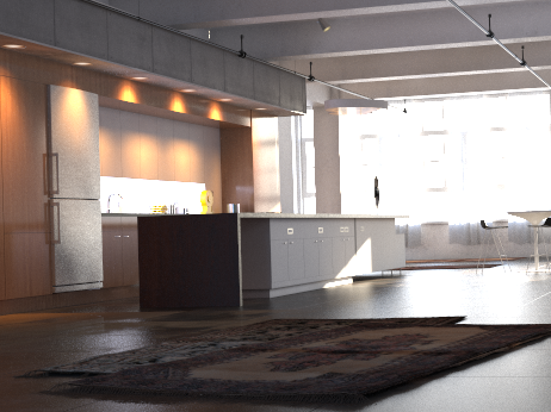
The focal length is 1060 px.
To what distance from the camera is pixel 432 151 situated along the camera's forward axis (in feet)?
79.9

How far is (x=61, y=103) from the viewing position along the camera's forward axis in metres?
12.1

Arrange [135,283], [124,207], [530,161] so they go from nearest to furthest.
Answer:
[135,283] → [124,207] → [530,161]

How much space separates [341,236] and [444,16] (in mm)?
3800

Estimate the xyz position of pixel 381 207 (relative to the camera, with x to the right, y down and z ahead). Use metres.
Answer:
(2.45, 0.04, 24.52)

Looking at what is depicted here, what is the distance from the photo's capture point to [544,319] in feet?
25.9

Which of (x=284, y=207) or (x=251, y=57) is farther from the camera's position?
(x=284, y=207)

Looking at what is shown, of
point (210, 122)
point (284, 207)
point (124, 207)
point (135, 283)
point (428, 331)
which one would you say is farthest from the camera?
point (284, 207)

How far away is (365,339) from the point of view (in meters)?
6.77

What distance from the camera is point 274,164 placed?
17.8m

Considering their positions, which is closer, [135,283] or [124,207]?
[135,283]

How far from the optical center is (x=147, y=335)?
322 inches

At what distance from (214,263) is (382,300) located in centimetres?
177

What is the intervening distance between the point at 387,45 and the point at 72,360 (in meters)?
10.2

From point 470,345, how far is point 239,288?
5100 mm

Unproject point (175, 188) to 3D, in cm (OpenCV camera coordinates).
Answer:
(-147, -26, 1626)

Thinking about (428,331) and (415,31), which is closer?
(428,331)

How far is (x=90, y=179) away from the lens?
12557mm

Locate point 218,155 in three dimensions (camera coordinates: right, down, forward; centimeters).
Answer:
(-88, -81, 1713)

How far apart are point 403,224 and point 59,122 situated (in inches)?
527

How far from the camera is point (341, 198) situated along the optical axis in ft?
72.5

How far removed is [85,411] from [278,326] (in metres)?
3.47

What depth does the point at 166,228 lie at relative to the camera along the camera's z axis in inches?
445
